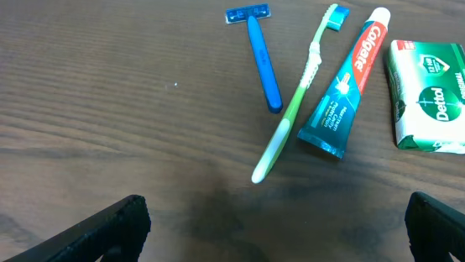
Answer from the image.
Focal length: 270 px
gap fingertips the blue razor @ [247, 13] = 8.0in
